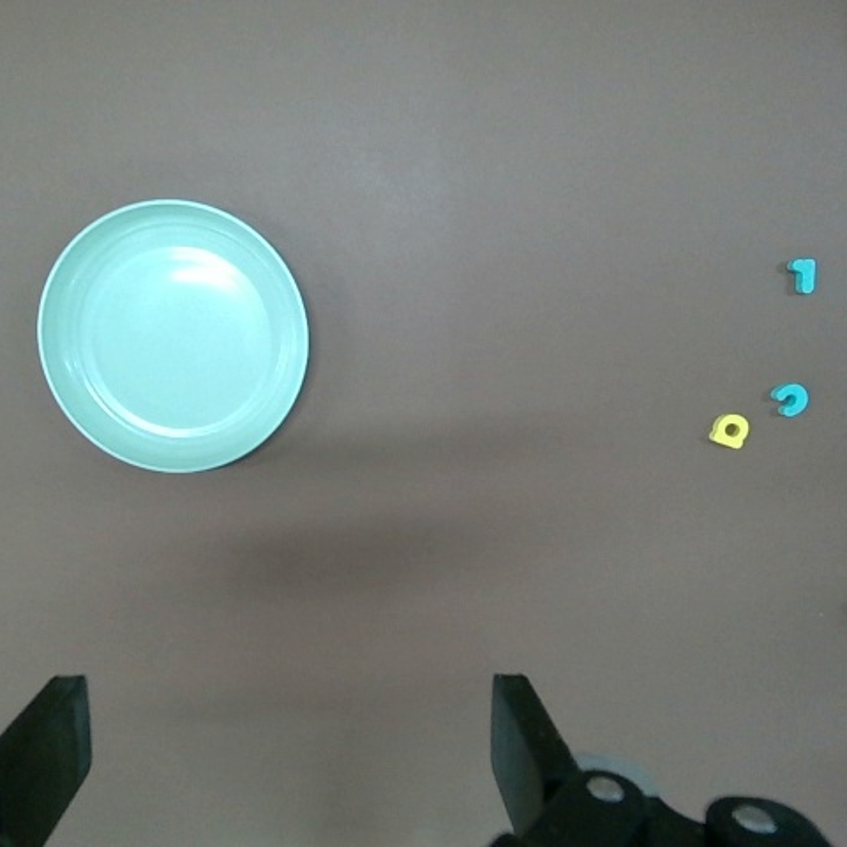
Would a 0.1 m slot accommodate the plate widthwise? No.
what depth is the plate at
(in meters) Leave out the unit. 0.516
